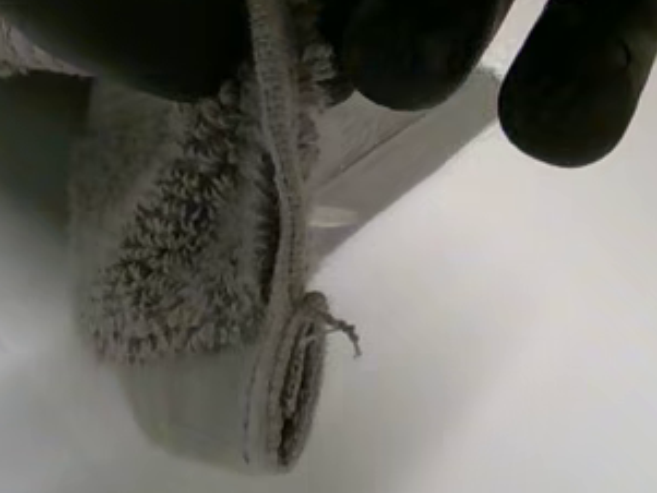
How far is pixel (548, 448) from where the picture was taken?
Around 11.1 in.
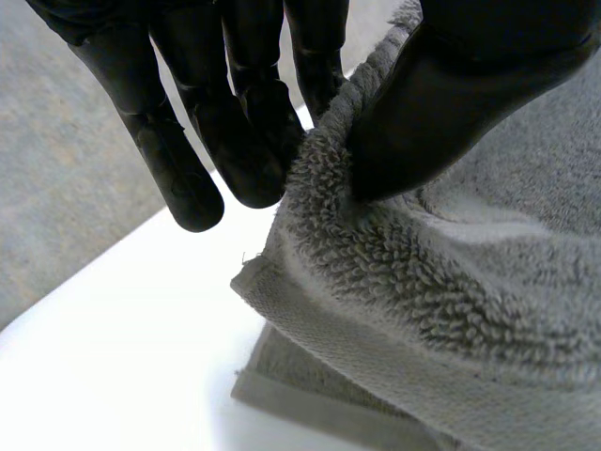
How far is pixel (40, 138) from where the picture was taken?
Around 19.6 in.
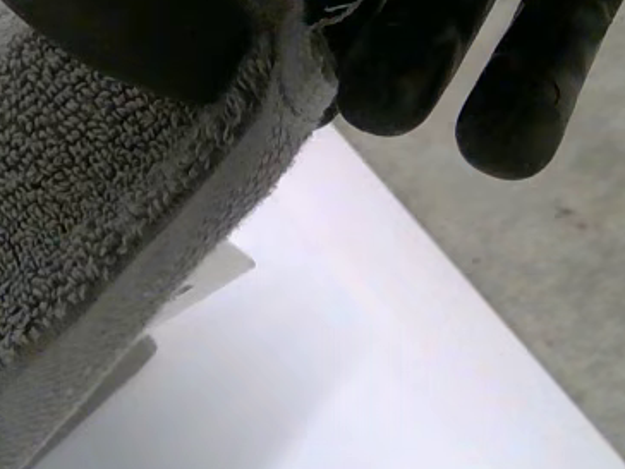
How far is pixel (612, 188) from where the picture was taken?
Around 21.8 in.
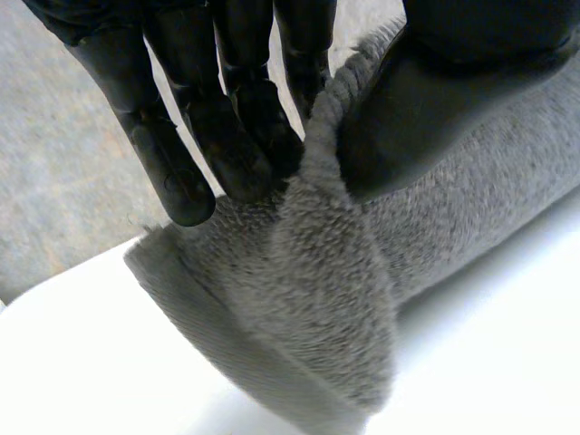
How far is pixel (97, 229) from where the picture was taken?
Around 23.1 in.
